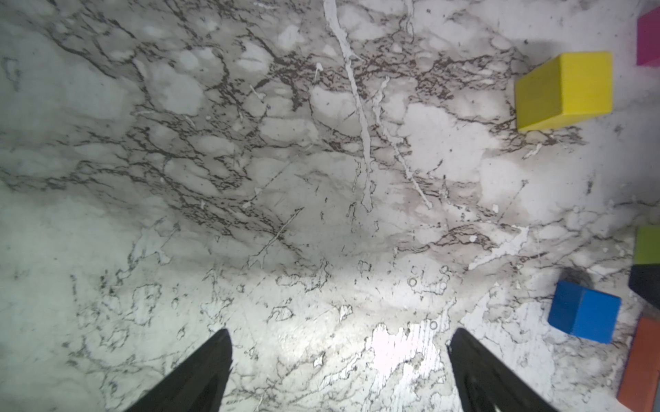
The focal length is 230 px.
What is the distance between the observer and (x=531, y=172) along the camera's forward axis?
0.502 ft

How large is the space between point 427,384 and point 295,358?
0.088 meters

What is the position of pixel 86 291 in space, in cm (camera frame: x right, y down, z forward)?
(-14.2, 4.2, 12.9)

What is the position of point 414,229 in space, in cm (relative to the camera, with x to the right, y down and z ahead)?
(4.7, 1.1, 14.7)

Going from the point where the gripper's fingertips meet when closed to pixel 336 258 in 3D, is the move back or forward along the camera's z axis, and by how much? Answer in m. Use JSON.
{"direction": "forward", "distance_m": 0.048}

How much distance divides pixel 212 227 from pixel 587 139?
0.248 meters

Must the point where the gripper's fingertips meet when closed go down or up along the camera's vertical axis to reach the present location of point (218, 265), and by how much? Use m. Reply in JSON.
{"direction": "up", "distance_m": 0.021}

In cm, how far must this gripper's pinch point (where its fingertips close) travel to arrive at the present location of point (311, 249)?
5.7

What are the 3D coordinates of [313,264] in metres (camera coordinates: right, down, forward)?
(-0.016, 0.030, 0.141)

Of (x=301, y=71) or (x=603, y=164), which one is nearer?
(x=301, y=71)

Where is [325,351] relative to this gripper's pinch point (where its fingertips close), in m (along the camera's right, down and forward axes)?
(-0.008, 0.031, 0.050)

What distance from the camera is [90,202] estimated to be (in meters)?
0.127

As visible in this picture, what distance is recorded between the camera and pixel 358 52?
13.8cm

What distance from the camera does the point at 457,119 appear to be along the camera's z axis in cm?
14.6

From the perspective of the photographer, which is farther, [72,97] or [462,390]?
[72,97]

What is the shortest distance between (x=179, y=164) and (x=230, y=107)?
0.042 m

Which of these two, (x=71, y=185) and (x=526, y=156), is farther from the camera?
(x=526, y=156)

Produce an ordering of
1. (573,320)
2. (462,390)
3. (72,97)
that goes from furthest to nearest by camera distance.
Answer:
1. (573,320)
2. (72,97)
3. (462,390)

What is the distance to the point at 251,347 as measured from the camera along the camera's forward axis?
0.140 meters

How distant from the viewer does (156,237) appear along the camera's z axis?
13.2 cm

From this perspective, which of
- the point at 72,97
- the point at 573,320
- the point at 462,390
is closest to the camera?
the point at 462,390

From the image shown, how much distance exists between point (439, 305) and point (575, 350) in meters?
0.108

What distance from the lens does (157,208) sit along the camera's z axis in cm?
13.1

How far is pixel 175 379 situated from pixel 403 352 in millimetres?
128

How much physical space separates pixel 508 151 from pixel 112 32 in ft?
0.788

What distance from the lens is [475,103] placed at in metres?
0.147

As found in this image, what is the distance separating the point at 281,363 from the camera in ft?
0.465
